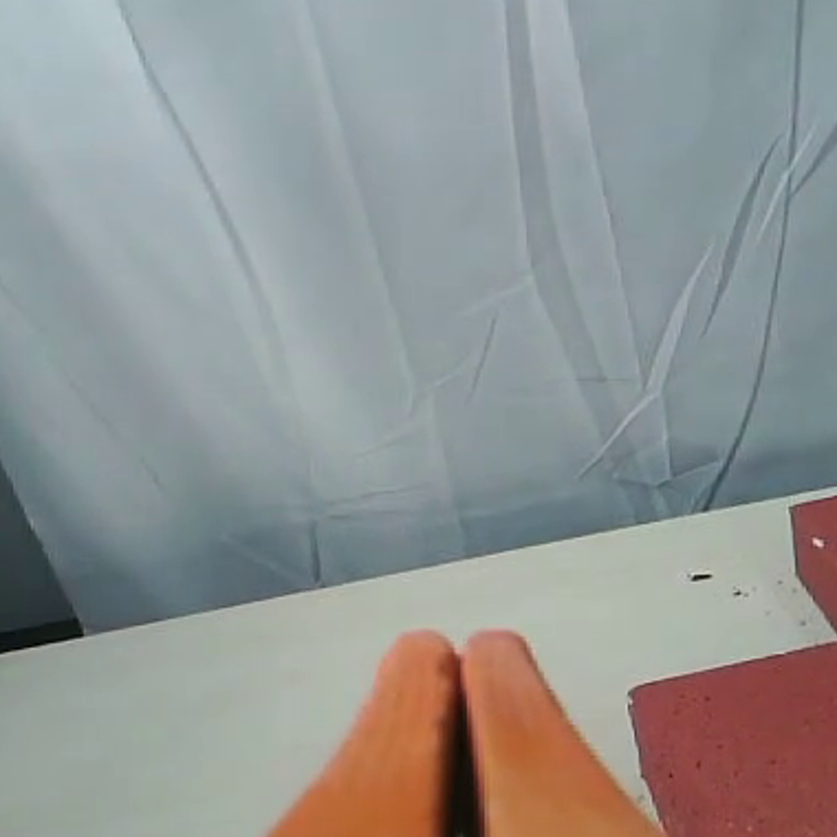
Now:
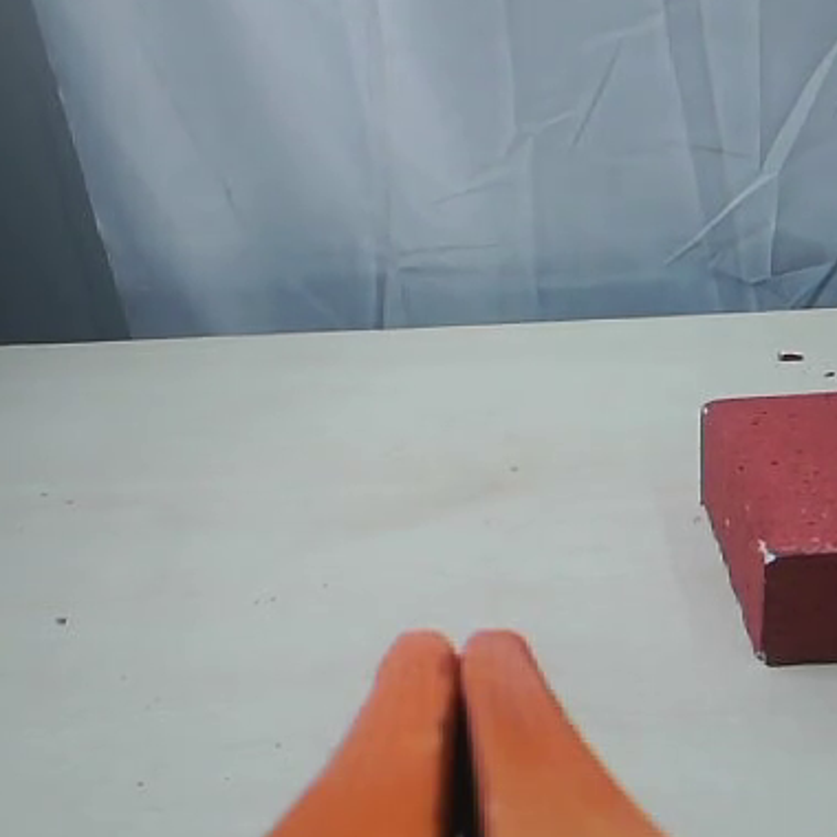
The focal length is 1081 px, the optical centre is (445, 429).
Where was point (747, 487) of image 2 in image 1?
[678, 798]
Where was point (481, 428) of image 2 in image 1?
hidden
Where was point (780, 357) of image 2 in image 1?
[691, 578]
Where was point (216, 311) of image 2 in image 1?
[157, 582]
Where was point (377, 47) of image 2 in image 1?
[278, 335]
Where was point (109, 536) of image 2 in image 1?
out of view
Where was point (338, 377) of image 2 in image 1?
[285, 661]
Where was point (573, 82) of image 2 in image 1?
[463, 340]
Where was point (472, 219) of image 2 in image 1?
[389, 467]
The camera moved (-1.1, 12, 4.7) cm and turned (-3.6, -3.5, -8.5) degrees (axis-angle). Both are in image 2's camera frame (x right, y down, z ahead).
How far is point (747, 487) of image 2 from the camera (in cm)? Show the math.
In image 1: (678, 798)
Lens distortion: small
With the camera's turn undone = (678, 798) rotated by (3.6, 3.5, 8.5) degrees = (690, 763)
Disparity in y = 763 − 487 = 276 px
Pixels from centre = 763 − 429 = 334 px
Depth = (focal length × move down − pixels from centre × move ahead) ÷ disparity = (1081 × 12 − 334 × 4.7) ÷ 276 = (12972 − 1569.8) ÷ 276 = 11402.2 ÷ 276 = 41.3 cm
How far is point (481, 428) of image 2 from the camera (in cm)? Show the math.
In image 1: hidden, so can't triangulate
Estimated depth ≈ 57.8 cm
